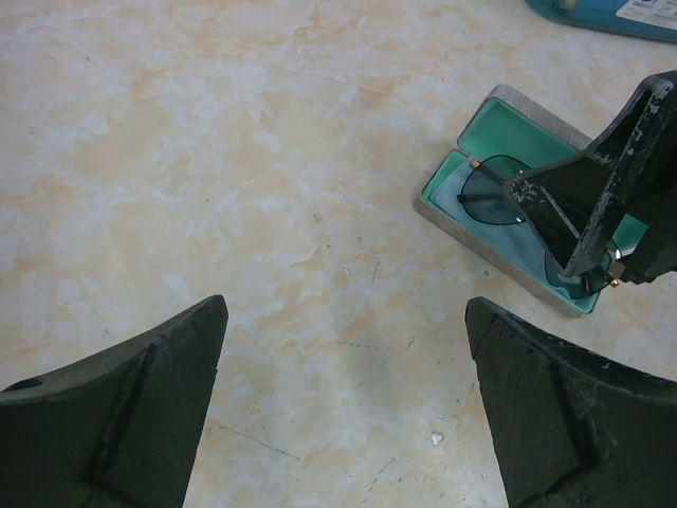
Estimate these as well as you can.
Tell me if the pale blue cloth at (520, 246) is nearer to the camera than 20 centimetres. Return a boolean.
false
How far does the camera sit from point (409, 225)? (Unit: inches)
about 12.9 inches
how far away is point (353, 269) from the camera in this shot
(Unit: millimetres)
about 306 millimetres
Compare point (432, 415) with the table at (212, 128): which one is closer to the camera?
point (432, 415)
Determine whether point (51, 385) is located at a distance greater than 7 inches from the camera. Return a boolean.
false
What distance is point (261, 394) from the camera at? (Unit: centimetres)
about 26.3 centimetres
